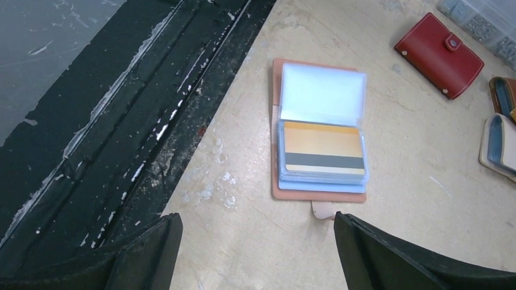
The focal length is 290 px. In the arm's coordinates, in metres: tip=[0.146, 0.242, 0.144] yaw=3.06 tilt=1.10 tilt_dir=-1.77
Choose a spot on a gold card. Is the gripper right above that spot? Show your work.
Gold card: at (323, 146)
Going straight down, the gripper lands at: (225, 245)
Gap right in the image ≈ 0.096 m
Gap up in the image ≈ 0.098 m
Image right, in the arm's axes = (cos(yaw), sin(yaw)) = (cos(3.06), sin(3.06)) = (-0.997, 0.082)
Image up, in the arm's axes = (-sin(yaw), cos(yaw)) = (-0.082, -0.997)
Move = gap right * image right + gap up * image up = 0.096 * (-0.997, 0.082) + 0.098 * (-0.082, -0.997) = (-0.104, -0.090) m
New position = tip + move = (0.146, 0.242) + (-0.104, -0.090) = (0.042, 0.152) m
Length of the move = sqrt((-0.104)^2 + (-0.090)^2) = 0.138 m
Lined up (within 0.02 m)? 0.138 >= 0.02, so no
